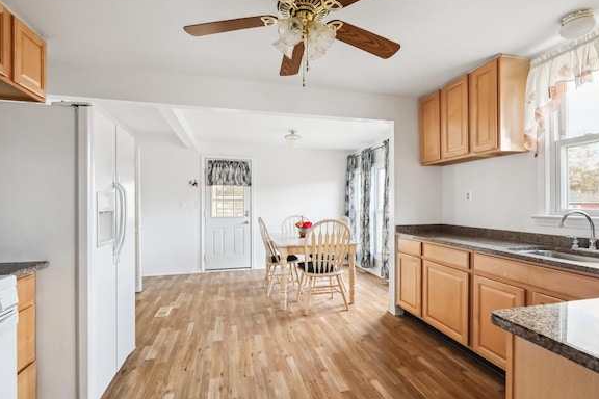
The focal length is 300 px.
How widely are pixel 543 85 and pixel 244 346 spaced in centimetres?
313

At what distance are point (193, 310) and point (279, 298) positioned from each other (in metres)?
1.00

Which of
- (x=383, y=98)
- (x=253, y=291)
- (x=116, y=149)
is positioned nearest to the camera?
(x=116, y=149)

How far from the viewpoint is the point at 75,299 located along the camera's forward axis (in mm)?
1688

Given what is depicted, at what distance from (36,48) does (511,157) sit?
3.73 m

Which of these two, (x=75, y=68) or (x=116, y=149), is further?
(x=75, y=68)

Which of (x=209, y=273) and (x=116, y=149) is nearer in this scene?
(x=116, y=149)

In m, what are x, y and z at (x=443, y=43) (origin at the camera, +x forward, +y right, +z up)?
(2.15, 1.05, 1.14)

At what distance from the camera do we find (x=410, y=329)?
2.76 m

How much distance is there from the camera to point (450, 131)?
2.80m

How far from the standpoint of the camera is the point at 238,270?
17.5 ft

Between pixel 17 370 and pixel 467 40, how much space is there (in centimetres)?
327

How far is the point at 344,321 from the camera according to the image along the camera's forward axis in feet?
9.73

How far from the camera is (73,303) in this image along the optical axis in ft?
5.53

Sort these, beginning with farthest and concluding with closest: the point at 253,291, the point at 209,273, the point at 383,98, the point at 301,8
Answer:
the point at 209,273 > the point at 253,291 > the point at 383,98 > the point at 301,8

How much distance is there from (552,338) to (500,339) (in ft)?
5.30

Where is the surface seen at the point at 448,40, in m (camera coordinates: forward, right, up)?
(2.11, 1.07, 1.14)

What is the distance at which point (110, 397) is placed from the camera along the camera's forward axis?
1.87m

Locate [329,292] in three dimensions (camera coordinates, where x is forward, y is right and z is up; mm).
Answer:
(3390, 346, -1079)

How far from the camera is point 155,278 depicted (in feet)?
15.8

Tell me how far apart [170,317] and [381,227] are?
3.37 metres

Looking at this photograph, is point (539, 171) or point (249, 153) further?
point (249, 153)

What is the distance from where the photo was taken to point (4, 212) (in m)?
1.65
